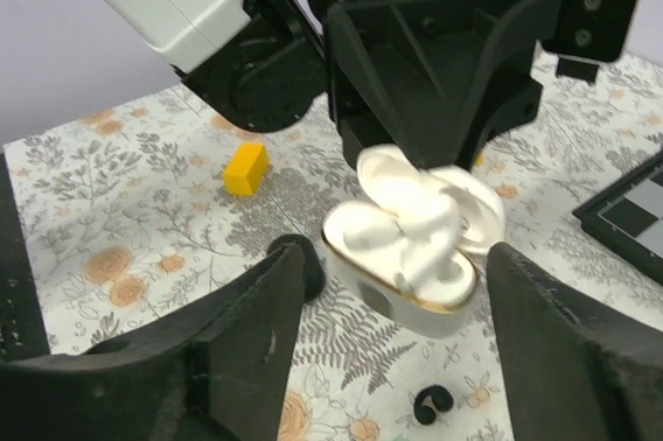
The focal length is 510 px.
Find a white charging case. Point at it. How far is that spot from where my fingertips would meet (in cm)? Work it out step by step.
Where the fingertips would meet: at (394, 254), depth ≈ 14.9 cm
White charging case: at (434, 309), depth ≈ 14.6 cm
Forward = object depth − fingertip depth = 14.6 − 14.9 = -0.3 cm
Right of the fingertips ≈ 1.2 cm
Down from the fingertips ≈ 1.6 cm
Total distance = √(forward² + right² + down²) = √((-0.3)² + 1.2² + 1.6²) = 2.0 cm
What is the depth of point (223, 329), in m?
0.08
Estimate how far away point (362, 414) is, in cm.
32.7
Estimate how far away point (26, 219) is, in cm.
47.2
